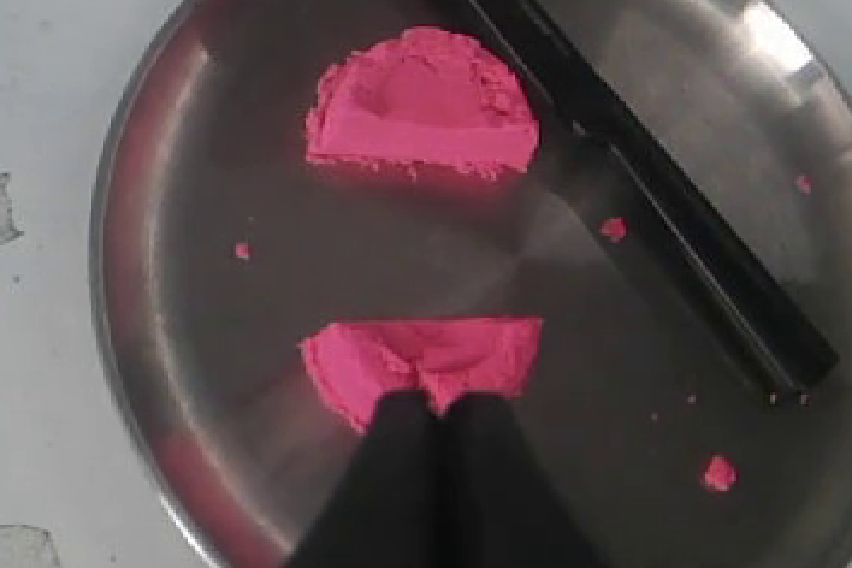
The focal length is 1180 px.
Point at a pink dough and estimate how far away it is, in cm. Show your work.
Location: (359, 362)
Endpoints: (312, 376), (528, 371)
Size in the image = sqrt((528 - 312)^2 + (376 - 371)^2) = 216 px
True size ≈ 6.3 cm
Distance = focal length * true size / size in the image = 1180 * 6.3 / 216 = 34.4 cm
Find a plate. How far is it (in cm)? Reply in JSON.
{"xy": [229, 246], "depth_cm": 35.4}
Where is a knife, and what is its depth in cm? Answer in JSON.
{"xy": [759, 323], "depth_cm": 37.7}
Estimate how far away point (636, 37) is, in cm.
41.3
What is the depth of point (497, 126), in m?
0.36
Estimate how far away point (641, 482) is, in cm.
35.9
